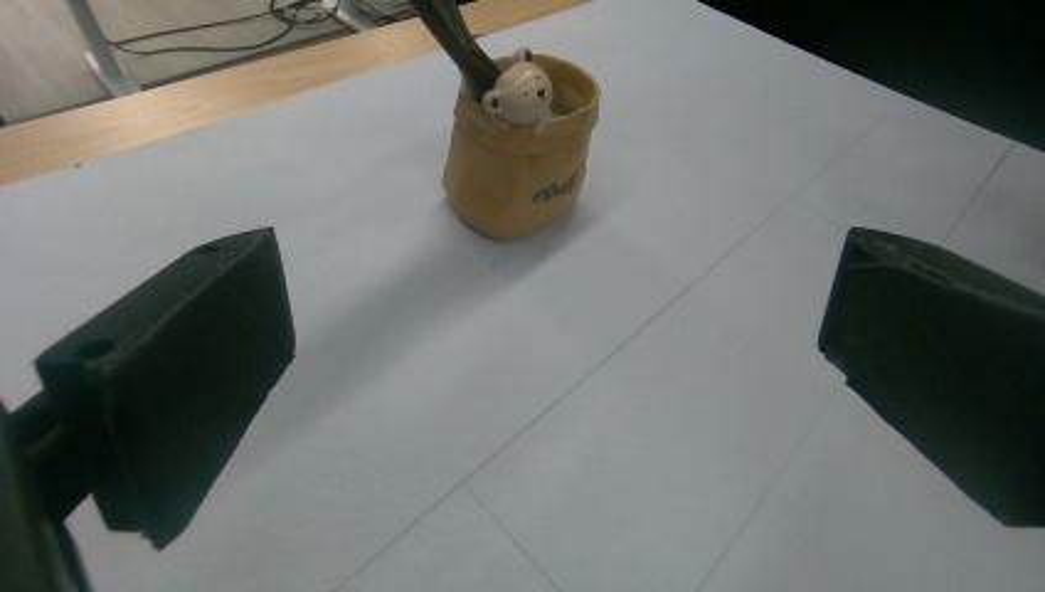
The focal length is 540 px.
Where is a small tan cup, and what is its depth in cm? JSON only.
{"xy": [513, 176], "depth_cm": 27.9}
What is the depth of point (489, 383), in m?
0.254
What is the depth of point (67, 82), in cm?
146.3
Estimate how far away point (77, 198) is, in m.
0.300
